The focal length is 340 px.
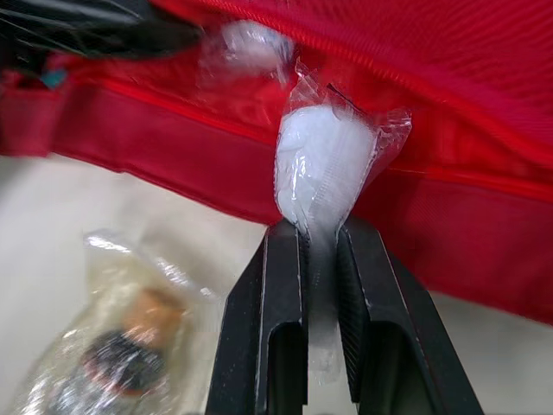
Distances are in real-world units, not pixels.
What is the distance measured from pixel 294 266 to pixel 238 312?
0.046ft

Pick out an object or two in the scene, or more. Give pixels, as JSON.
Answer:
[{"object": "clear-wrapped white packet", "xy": [324, 160]}]

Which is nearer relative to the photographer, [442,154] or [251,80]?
[442,154]

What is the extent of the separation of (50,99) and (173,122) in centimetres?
7.0

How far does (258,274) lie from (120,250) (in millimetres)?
109

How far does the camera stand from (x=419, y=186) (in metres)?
0.100

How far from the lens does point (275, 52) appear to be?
12.4 centimetres

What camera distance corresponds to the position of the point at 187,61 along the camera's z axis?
0.459ft

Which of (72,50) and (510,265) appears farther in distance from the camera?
(72,50)

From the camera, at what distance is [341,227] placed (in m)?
0.081

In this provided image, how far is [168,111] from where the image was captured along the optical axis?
14.8 centimetres

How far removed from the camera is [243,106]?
136mm

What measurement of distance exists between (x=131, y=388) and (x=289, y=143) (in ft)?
0.341

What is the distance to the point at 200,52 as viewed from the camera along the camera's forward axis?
13.6 cm

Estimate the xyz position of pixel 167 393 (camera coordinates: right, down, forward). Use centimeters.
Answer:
(-4.2, 7.0, 12.6)

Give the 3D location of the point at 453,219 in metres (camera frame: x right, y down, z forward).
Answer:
(0.050, 0.003, 0.096)

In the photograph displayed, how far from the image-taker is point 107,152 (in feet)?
0.523
